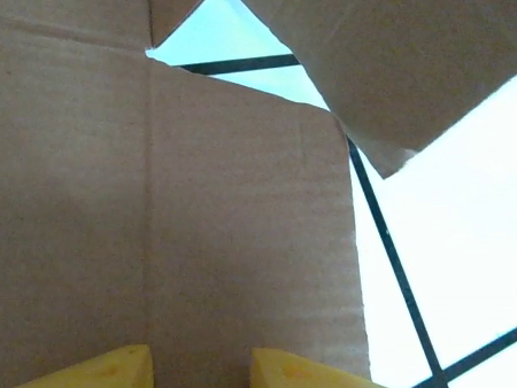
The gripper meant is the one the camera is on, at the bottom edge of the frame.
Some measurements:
How much should the end effector move right or left, up or down, and forward or back to get to the cardboard seen at x=407, y=21 in centimeters? Round it.
Answer: 5 right, 6 up, 4 forward
